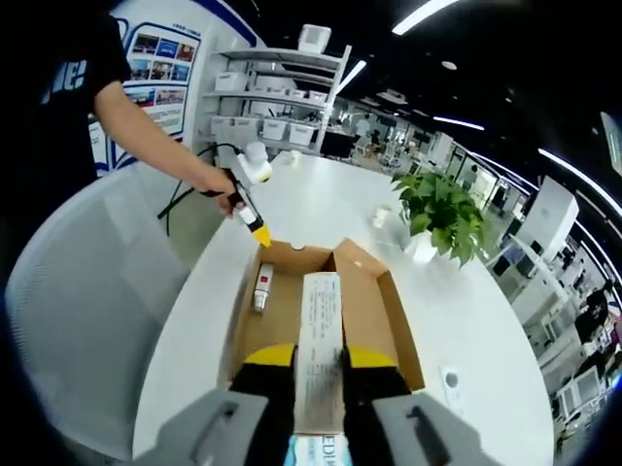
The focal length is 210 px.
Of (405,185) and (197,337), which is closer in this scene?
(197,337)

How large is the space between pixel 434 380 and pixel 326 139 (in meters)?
2.74

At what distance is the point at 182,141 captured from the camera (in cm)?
158.4

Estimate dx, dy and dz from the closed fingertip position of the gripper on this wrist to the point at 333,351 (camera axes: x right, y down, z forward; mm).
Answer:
(-4, 2, -23)

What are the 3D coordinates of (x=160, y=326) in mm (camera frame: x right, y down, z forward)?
(-315, 152, 294)

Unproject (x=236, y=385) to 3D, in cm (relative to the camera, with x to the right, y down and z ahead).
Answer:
(-3.4, 5.5, 6.5)

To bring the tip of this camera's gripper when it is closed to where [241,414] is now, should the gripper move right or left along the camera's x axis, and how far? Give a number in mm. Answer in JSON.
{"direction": "left", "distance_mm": 37}

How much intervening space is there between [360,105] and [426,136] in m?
2.28

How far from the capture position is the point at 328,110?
1778 millimetres

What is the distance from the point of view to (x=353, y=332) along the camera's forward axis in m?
0.29

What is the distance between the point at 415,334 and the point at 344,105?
6727 mm

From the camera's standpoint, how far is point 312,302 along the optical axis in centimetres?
13.0

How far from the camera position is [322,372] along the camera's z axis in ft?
0.31

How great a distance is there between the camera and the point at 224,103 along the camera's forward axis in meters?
2.04

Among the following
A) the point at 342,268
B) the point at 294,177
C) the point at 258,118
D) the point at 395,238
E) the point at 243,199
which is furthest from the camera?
the point at 258,118

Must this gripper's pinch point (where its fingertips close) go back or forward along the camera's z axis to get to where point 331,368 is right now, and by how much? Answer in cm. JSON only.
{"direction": "back", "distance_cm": 3.0}

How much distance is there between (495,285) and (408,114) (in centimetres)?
636.0

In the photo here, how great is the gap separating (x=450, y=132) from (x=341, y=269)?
688.7 cm

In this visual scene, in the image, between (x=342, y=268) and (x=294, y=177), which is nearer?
(x=342, y=268)

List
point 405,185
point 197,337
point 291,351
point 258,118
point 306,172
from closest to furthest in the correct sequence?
1. point 291,351
2. point 197,337
3. point 405,185
4. point 306,172
5. point 258,118

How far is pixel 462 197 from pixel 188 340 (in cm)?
72.7

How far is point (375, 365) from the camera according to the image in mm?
83

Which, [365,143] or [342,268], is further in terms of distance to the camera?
[365,143]

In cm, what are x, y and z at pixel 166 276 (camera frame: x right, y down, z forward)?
(-31.3, 5.3, 33.0)

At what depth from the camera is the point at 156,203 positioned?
1529mm

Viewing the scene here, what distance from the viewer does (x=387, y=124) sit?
528.1 centimetres

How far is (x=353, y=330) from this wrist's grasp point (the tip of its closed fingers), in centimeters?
18.8
